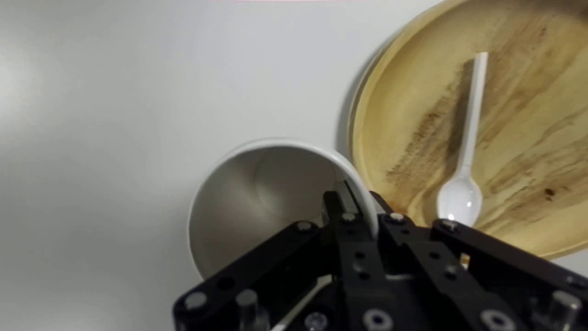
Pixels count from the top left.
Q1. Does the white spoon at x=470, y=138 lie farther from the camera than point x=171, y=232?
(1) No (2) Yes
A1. (1) No

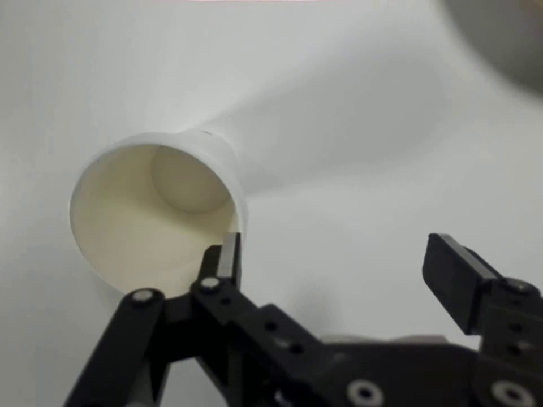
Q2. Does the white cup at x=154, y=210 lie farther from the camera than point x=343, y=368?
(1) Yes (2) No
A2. (1) Yes

